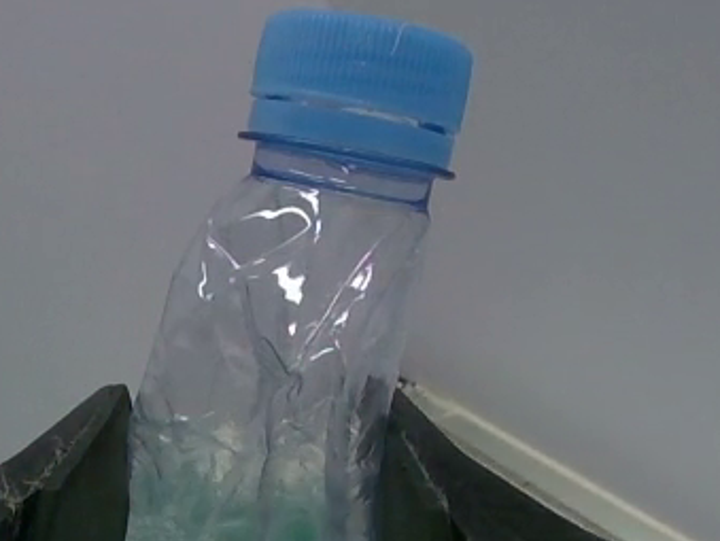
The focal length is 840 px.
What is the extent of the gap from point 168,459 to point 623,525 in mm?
581

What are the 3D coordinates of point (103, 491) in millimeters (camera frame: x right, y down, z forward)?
(-37, 32, 118)

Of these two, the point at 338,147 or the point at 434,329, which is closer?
the point at 338,147

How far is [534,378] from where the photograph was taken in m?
0.66

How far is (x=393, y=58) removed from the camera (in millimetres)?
116

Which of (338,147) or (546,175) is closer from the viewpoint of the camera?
(338,147)

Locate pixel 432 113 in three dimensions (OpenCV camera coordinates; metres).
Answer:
(0.010, -0.022, 0.120)

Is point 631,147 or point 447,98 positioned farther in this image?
point 631,147

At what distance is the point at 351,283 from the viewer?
12.9 centimetres

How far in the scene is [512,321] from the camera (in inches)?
25.41

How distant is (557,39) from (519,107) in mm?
56

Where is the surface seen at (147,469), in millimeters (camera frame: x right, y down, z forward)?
(-33, 31, 128)

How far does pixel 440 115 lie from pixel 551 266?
482 millimetres

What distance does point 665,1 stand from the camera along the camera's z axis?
0.44 metres

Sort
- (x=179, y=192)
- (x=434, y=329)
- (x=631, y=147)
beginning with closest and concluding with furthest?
(x=631, y=147) → (x=179, y=192) → (x=434, y=329)

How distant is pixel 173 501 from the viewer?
0.414 ft

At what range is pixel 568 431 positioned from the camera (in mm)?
660

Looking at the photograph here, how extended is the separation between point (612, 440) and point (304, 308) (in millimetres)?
546

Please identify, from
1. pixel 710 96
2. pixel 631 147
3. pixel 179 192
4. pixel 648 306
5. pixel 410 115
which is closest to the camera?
pixel 410 115

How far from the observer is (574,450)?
664 millimetres

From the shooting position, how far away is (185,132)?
574 mm

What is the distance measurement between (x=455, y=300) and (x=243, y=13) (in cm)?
27.8

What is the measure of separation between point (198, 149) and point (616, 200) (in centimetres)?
27.7
